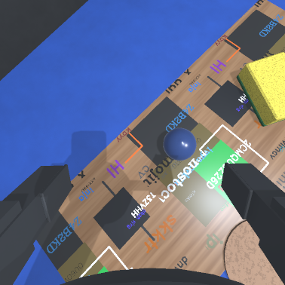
**In the end effector's frame, where vertically is the sponge at pixel (274, 89) compared with the gripper's line of pointing?**
A correction of 4.1 centimeters up.

**Determine the left-right offset of the sponge at pixel (274, 89) from the fingertips.**
Approximately 16.7 centimeters right.

**What's the straight-line gap from fingertip to the ball at pixel (179, 144)?**
10.1 centimeters in a straight line.

**Approach-axis distance from fingertips to the sponge at pixel (274, 89), please.**
That'd be 13.0 centimeters.

